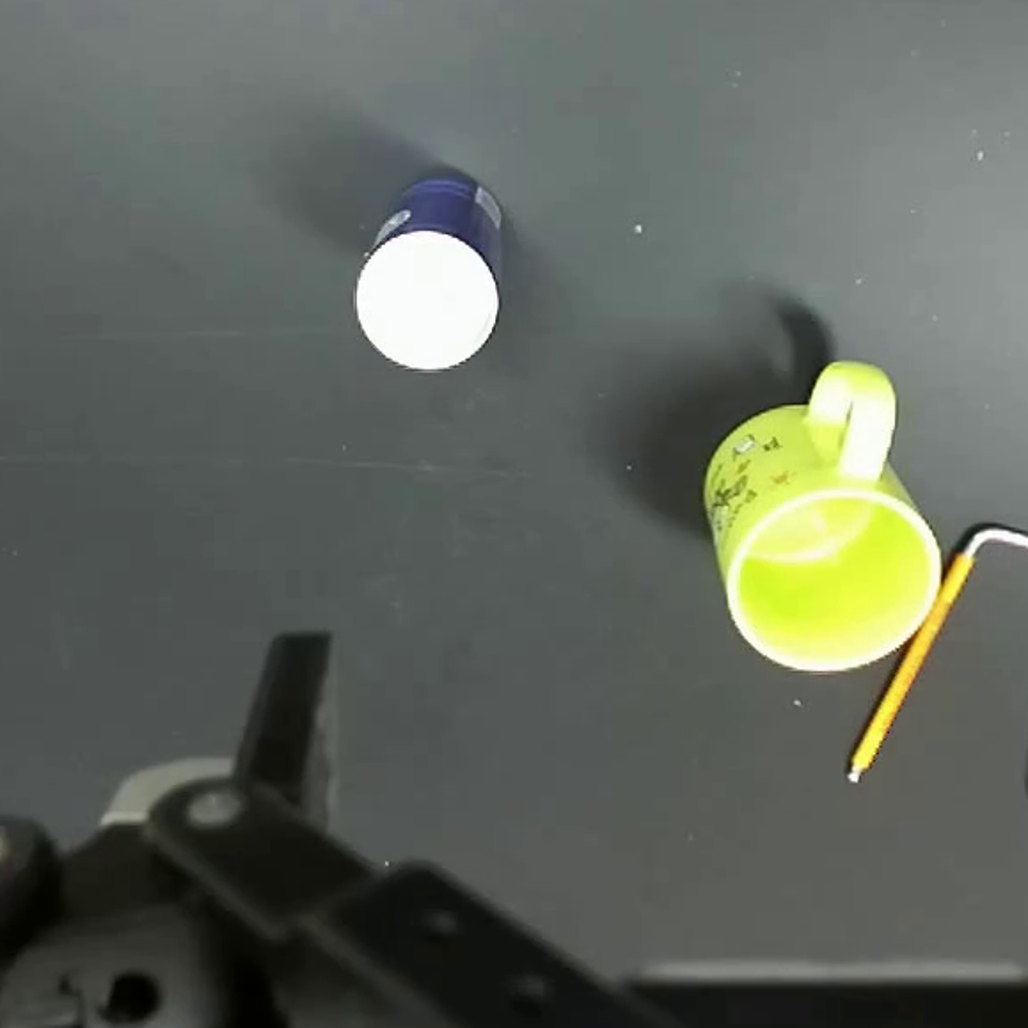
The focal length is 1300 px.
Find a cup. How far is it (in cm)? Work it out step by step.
Pixel: (824, 538)
Endpoints: (785, 407), (859, 665)
Size in pixels = √((859 − 785)² + (665 − 407)²) = 268 px
True size ≈ 12.1 cm
Depth = focal length × true size / size in pixels = 1300 × 12.1 / 268 = 58.7 cm
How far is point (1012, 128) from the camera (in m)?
0.548
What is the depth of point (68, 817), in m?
0.749
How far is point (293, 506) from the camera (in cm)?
64.8
